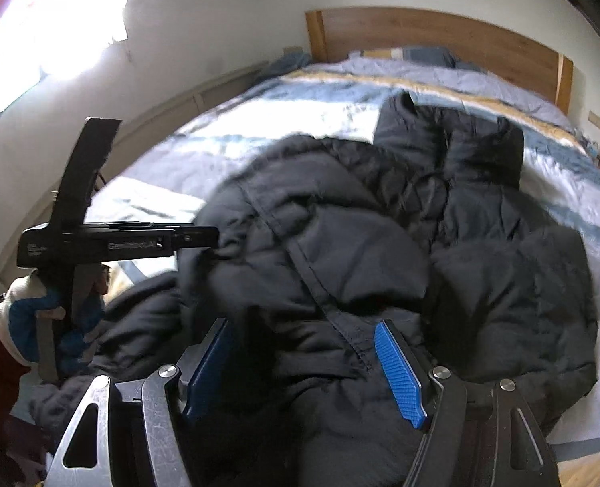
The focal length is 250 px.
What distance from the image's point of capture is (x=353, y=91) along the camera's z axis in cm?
81.7

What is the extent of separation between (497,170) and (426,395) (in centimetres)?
40.3

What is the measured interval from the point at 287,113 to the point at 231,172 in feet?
1.158

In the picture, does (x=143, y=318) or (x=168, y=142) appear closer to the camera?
(x=143, y=318)

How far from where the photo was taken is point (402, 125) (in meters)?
0.376

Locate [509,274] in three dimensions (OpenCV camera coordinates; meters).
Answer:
(0.159, 0.021, 0.136)

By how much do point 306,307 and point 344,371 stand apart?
5.5cm

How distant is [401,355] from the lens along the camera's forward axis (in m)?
0.079

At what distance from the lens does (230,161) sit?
20.16 inches

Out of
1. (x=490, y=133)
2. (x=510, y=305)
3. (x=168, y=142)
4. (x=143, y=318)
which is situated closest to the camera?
(x=510, y=305)

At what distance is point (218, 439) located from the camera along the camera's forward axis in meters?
0.119

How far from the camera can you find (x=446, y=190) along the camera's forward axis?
29.0 centimetres

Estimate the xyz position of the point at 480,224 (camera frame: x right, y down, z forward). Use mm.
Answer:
(228, -27, 250)

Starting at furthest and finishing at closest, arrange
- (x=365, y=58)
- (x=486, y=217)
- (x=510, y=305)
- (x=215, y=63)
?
1. (x=215, y=63)
2. (x=365, y=58)
3. (x=486, y=217)
4. (x=510, y=305)

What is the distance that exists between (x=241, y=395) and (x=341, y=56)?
189.2 cm

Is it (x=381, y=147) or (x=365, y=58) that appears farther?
(x=365, y=58)

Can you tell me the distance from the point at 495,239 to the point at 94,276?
0.411 m

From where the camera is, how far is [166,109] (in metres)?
1.164

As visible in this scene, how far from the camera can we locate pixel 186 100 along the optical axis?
126.0 centimetres

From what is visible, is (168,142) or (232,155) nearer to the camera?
(232,155)

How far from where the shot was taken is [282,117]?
0.665m

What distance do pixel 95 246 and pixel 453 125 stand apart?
61.8 centimetres

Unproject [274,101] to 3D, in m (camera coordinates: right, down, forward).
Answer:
(-0.096, -0.539, 0.823)
